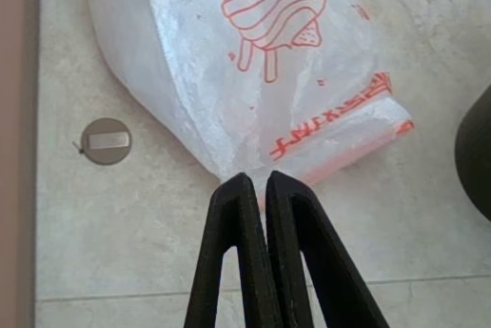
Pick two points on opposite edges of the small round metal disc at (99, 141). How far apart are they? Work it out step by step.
True size ≈ 5.8 cm
Edge pixels: (81, 141), (130, 141)
Size in the image = 130 − 81 = 49 px
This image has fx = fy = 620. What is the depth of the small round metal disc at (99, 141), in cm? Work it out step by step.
Distance = focal length × true size ÷ size in the image = 620 × 5.8 ÷ 49 = 73.4 cm
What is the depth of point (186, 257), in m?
0.691
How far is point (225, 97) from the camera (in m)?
0.666
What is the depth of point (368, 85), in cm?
65.8
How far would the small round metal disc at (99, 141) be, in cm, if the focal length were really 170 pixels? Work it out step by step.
Distance = focal length × true size ÷ size in the image = 170 × 5.8 ÷ 49 = 20.1 cm
